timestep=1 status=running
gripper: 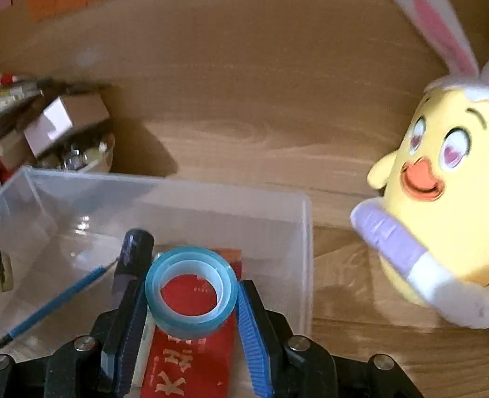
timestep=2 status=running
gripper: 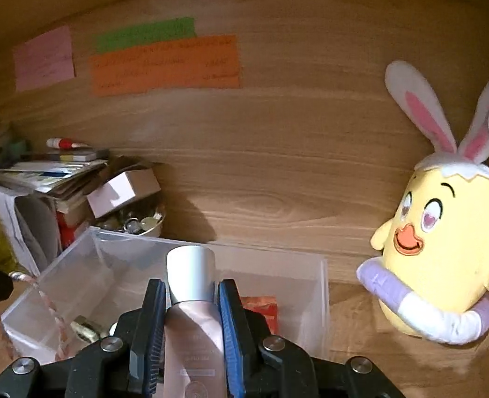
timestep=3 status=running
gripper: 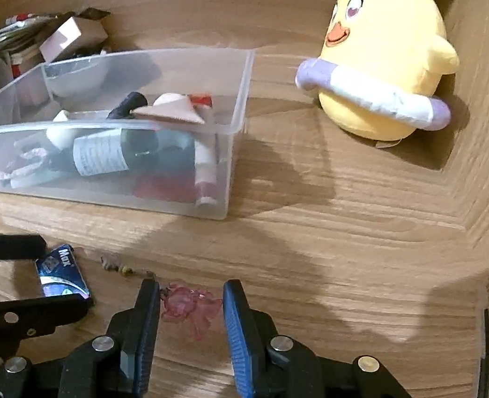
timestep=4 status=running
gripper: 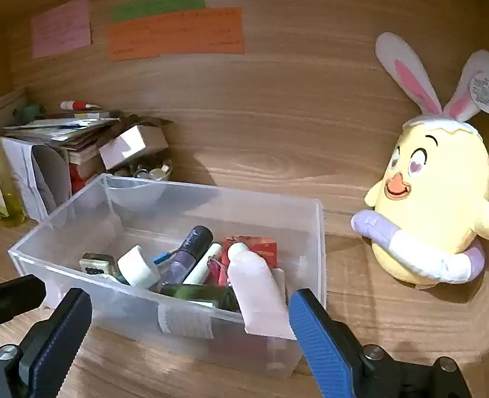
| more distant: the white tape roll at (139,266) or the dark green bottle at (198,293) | the white tape roll |
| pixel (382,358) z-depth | 6.8 centimeters |
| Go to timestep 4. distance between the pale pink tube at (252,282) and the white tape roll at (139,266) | 10.8 centimeters |
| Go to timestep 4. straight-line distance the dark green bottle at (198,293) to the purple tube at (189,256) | 8.6 centimeters |
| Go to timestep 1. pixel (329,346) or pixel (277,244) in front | pixel (329,346) |
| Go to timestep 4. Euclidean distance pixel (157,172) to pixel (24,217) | 24.0 centimeters |
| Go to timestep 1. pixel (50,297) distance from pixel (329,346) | 23.2 centimeters |
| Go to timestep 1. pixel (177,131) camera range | 31.0 centimeters |
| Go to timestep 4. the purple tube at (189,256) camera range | 28.1 centimeters |
